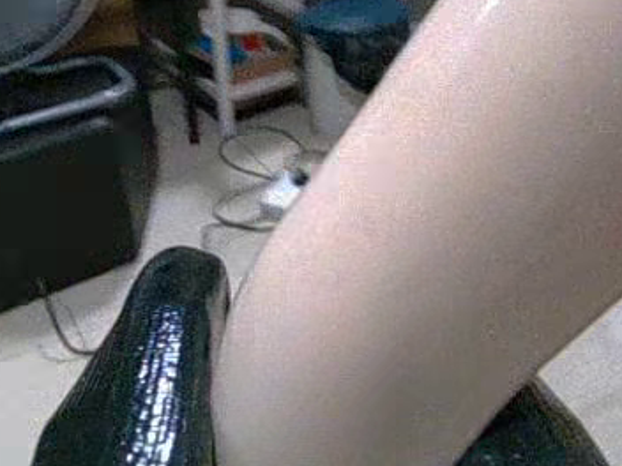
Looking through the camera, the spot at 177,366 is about 0.063m away.
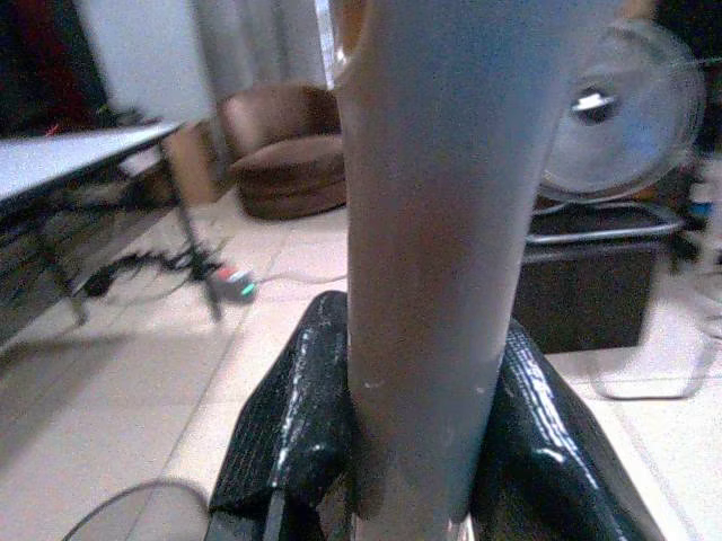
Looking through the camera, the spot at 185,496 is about 0.701m away.
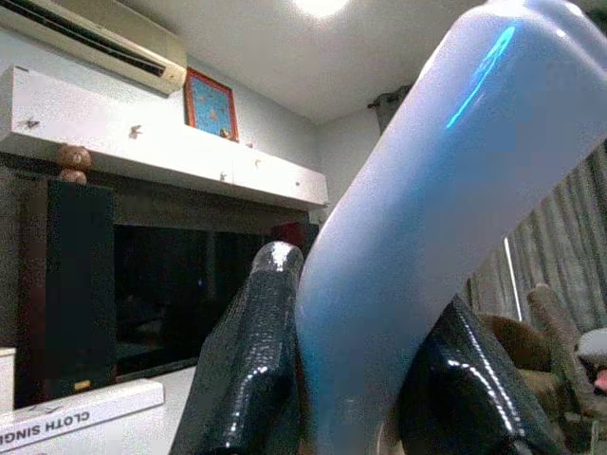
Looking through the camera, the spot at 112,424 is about 0.877m away.
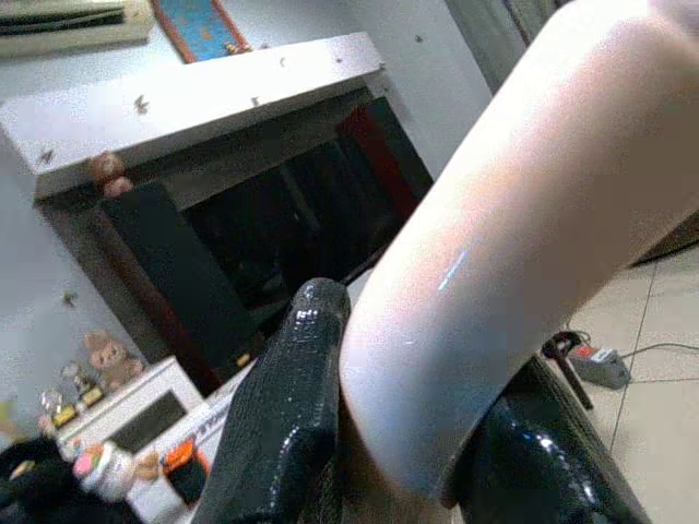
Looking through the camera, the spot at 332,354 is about 0.065m away.
